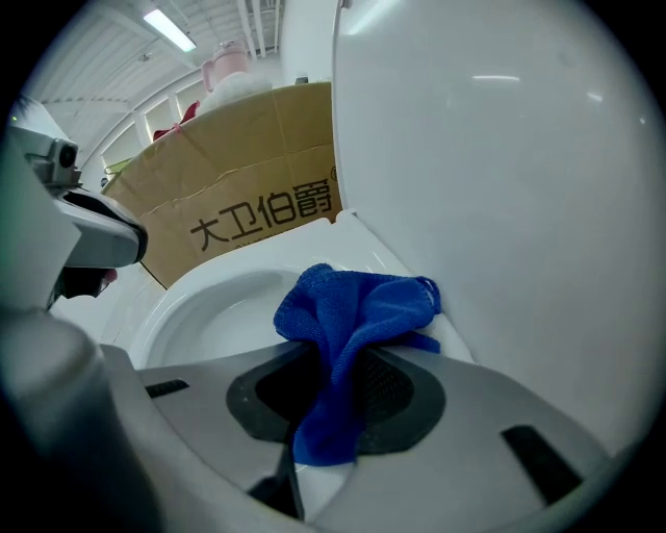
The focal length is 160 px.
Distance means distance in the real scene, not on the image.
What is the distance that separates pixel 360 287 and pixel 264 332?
0.805ft

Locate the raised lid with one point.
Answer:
(500, 188)

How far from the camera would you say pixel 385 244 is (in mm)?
173

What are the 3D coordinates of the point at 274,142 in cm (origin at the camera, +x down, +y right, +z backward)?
(-23.1, -11.5, -24.9)

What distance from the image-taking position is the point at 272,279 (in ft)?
0.778

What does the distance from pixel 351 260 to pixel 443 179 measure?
123 mm

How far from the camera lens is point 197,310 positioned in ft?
0.732

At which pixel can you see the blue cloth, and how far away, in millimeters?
(354,306), 108 millimeters

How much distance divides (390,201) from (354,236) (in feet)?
0.242

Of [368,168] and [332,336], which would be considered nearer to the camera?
[332,336]

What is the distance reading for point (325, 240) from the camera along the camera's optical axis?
0.222 meters

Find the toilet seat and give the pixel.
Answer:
(168,312)

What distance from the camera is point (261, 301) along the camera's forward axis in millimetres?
290

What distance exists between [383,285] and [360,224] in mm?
119

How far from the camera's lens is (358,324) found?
0.341ft

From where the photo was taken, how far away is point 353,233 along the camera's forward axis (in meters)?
0.208

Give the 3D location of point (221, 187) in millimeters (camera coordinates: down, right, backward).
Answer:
(-154, -235, -269)

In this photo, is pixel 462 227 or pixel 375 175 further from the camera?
pixel 375 175

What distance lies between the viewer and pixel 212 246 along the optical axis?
33.6 cm

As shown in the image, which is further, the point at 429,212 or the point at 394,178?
the point at 394,178
